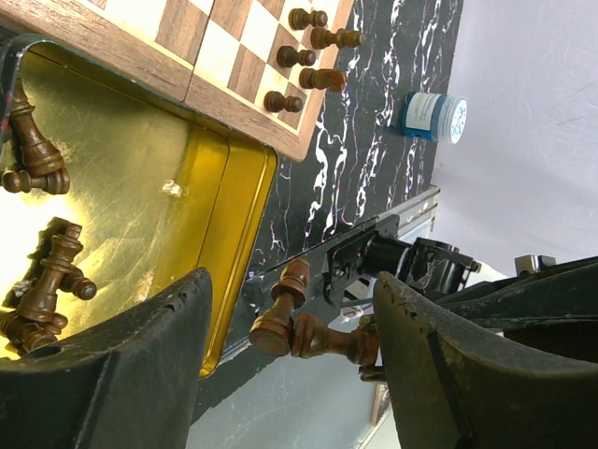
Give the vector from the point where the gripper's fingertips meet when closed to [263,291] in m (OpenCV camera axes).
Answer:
(-0.033, 0.048, 0.255)

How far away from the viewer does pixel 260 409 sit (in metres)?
0.470

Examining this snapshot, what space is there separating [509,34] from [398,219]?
1.120 ft

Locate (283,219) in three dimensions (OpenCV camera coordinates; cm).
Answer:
(-1.5, -0.5, 40.4)

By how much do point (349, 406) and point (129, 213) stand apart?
24.43 inches

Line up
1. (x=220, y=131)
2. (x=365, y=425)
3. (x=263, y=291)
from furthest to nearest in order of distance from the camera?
(x=365, y=425) → (x=263, y=291) → (x=220, y=131)

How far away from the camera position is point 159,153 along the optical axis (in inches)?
10.39

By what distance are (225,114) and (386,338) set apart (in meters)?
0.198

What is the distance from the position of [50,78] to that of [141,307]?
6.32 inches

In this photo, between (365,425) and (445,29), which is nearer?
(445,29)

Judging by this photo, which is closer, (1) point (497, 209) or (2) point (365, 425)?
(1) point (497, 209)

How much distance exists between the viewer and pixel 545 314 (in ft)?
0.432

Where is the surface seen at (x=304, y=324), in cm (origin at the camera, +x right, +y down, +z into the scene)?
(0.2, 3.7, 14.9)

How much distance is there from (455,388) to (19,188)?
20.7cm

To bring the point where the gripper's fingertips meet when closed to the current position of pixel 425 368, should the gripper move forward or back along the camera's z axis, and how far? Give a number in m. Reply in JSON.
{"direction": "back", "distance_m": 0.061}

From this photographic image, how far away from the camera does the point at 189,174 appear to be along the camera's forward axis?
0.288 meters

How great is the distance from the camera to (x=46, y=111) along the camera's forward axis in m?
0.203

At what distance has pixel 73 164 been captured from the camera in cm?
22.1

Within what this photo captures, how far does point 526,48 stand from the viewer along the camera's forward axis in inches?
24.88

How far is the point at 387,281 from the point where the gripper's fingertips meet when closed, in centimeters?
3.7

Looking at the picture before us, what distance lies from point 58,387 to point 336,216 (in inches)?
17.58

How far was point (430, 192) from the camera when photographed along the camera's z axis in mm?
762

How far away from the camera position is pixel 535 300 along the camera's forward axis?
134mm

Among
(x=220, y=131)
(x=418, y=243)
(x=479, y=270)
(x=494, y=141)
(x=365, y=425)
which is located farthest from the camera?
(x=365, y=425)

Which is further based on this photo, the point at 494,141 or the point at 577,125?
the point at 494,141

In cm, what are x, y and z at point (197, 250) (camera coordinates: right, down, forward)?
(-7.8, 2.0, 31.1)

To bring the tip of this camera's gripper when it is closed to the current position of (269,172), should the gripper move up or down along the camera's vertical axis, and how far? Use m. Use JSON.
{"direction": "up", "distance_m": 0.056}
